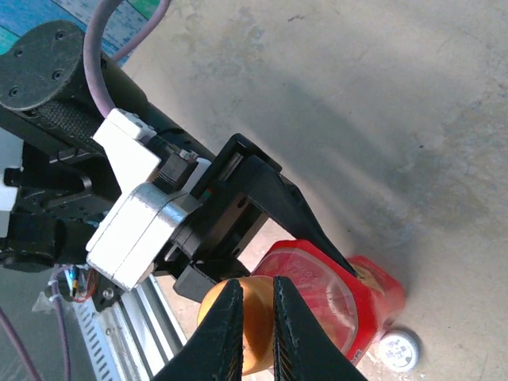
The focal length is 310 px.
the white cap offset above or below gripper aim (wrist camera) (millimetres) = 160 down
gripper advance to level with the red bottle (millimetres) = 21
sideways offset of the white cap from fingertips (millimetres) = 115 right
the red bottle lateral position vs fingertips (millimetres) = 39 right
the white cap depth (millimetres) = 249
